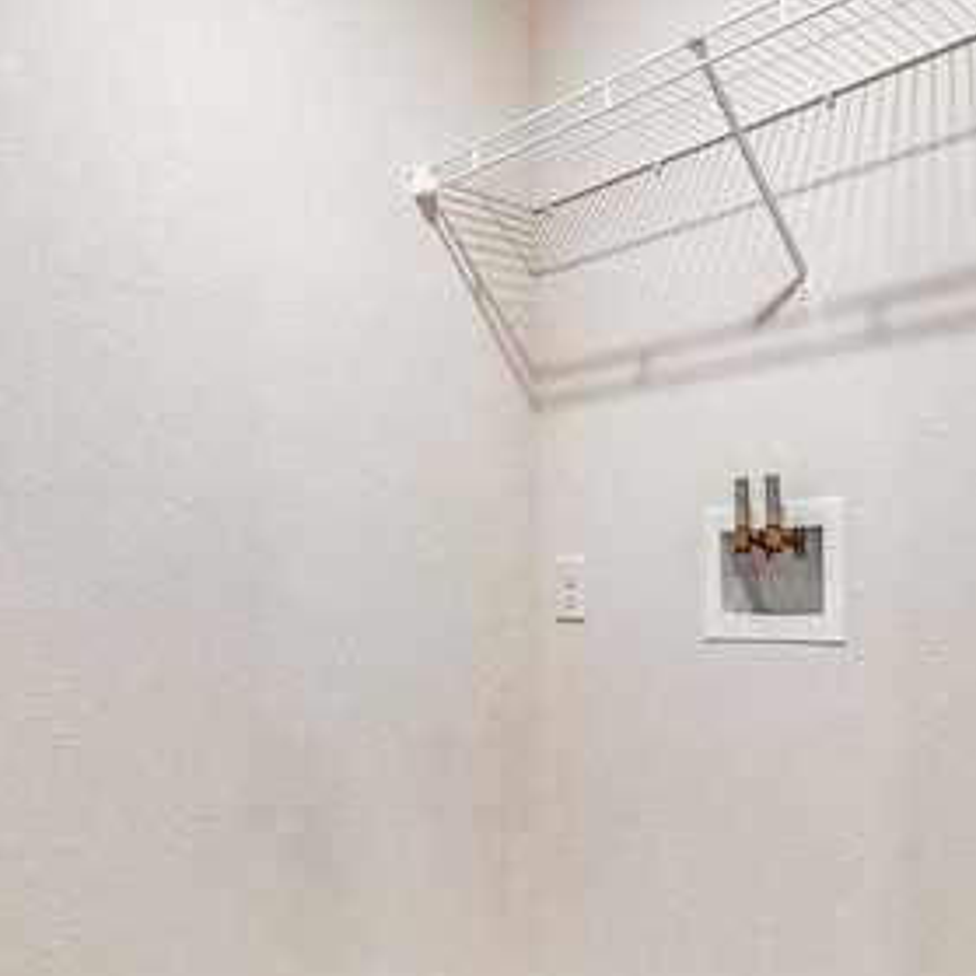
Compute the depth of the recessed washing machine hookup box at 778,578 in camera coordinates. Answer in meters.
Roughly 1.96 metres.
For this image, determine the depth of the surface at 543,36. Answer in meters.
2.30 metres.
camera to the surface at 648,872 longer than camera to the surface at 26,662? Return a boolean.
True
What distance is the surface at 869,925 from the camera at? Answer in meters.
About 1.87 metres.
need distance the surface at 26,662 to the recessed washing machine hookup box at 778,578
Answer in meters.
Looks like 1.11 metres.
